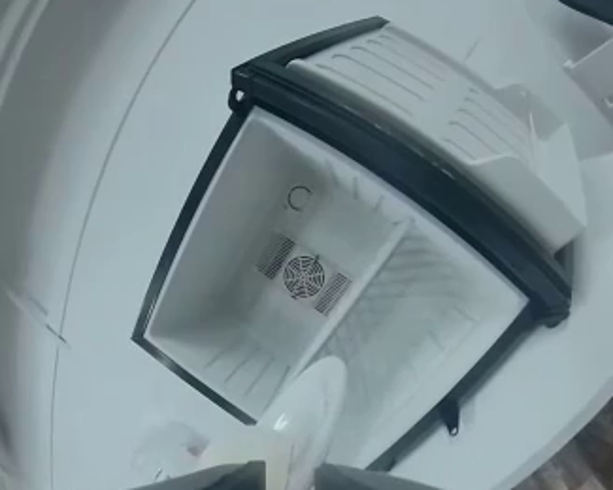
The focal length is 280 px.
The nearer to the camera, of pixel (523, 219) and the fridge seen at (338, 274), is pixel (523, 219).
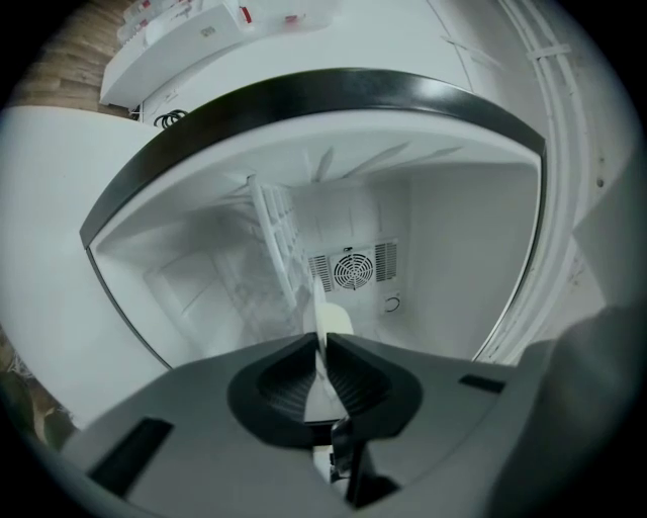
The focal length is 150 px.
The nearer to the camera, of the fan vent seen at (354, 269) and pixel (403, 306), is the fan vent seen at (354, 269).
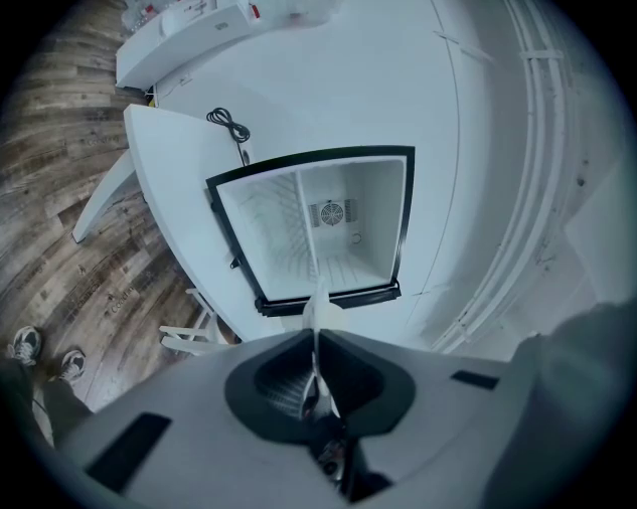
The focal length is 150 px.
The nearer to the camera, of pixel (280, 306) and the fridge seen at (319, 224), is pixel (280, 306).
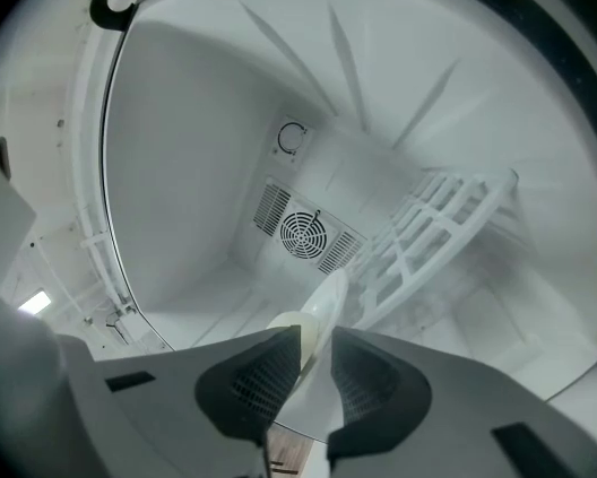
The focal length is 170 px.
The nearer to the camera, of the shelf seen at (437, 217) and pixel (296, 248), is the shelf seen at (437, 217).
